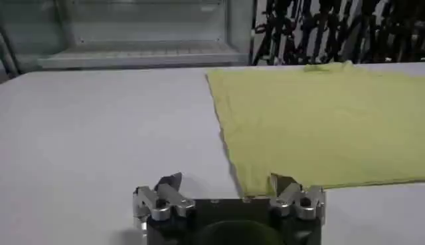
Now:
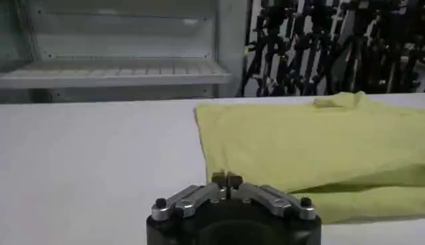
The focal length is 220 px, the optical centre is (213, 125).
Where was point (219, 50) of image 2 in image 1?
[230, 32]
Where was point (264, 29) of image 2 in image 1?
[273, 11]
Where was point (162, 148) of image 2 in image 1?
[180, 94]
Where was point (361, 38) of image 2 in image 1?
[368, 18]
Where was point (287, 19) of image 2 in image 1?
[293, 1]
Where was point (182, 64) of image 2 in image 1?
[197, 46]
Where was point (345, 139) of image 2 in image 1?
[320, 90]
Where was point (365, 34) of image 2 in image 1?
[373, 14]
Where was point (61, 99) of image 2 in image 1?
hidden
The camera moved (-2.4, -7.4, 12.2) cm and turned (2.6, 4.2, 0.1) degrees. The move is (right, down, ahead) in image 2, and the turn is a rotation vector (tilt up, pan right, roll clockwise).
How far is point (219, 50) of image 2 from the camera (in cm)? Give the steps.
Match in image 1: (230, 32)
Lens distortion: small
Without the rotation = (230, 32) rotated by (-2.6, -4.2, -0.1) degrees = (214, 44)
Shift in y = 44 − 50 = -6 px, too small to triangulate
Depth by eye ≈ 112.9 cm
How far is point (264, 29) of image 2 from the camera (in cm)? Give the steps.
Match in image 1: (273, 11)
Lens distortion: small
Without the rotation = (273, 11) rotated by (-2.6, -4.2, -0.1) degrees = (255, 25)
Shift in x = 255 − 264 = -9 px, too small to triangulate
Depth by eye ≈ 110.7 cm
